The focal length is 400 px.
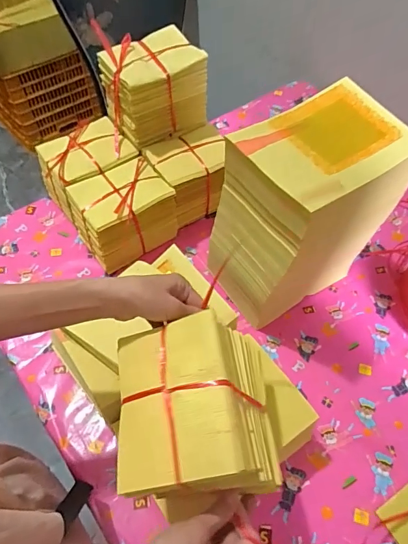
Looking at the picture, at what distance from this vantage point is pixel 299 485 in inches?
22.40

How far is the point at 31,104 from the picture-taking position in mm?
1870

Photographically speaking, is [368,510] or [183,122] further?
[183,122]

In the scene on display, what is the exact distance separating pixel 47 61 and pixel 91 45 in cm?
59.4

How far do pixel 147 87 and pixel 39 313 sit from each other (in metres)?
0.469

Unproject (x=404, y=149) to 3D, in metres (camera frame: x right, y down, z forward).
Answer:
(0.265, -0.161, 0.536)

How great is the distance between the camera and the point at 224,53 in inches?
48.42

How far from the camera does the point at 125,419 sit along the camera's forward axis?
0.393 m

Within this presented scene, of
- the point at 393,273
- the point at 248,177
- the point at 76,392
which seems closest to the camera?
the point at 248,177

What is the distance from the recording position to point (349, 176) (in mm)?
506

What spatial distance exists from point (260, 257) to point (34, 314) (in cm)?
33.3

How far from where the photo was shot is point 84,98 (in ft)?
6.401

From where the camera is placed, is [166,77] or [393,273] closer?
[166,77]

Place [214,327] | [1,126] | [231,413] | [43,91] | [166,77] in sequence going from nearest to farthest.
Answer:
[231,413] → [214,327] → [166,77] → [43,91] → [1,126]

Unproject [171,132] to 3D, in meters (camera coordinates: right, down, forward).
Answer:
(-0.064, -0.272, 0.800)

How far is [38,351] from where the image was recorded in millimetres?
678

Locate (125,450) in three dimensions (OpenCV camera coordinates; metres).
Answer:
(-0.076, 0.172, 0.376)

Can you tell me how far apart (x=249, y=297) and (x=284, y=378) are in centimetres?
15.4

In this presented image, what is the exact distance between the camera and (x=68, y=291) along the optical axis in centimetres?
39.4

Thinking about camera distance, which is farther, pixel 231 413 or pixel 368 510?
pixel 368 510

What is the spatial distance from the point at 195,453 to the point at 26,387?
1.347 feet

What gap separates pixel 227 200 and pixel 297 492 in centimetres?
44.5

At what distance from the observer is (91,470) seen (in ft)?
1.884
